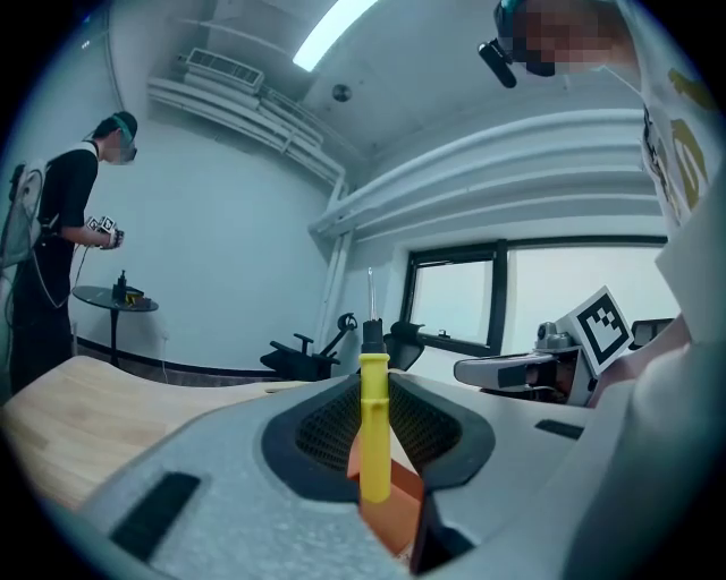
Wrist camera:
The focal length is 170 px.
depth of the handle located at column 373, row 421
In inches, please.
3.4 inches
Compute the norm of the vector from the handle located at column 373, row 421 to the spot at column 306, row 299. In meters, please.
2.185 meters
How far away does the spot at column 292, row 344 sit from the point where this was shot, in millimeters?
1985 millimeters
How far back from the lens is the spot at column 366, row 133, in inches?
70.5 inches
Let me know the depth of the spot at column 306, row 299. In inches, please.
83.8 inches
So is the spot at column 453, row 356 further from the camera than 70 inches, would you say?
no
